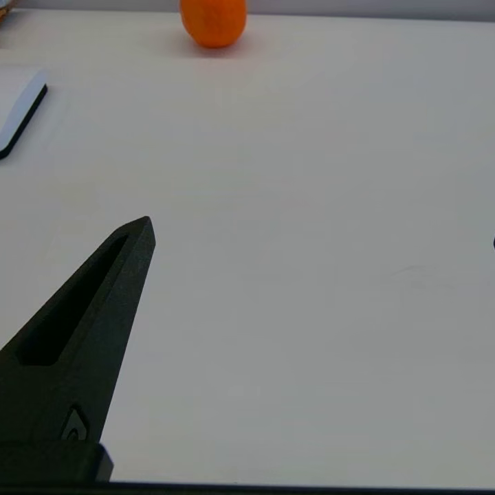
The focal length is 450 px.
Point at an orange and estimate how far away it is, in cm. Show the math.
Position in the image: (213, 21)
Endpoints: (183, 24), (245, 24)
Apparent span = 245 − 183 = 62 px
True span ≈ 7.6 cm
Distance from the camera = focal length × true span ÷ apparent span = 450 × 7.6 ÷ 62 = 55.2 cm
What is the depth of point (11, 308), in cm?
30.9
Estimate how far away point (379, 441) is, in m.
0.25
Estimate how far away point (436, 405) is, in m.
0.27
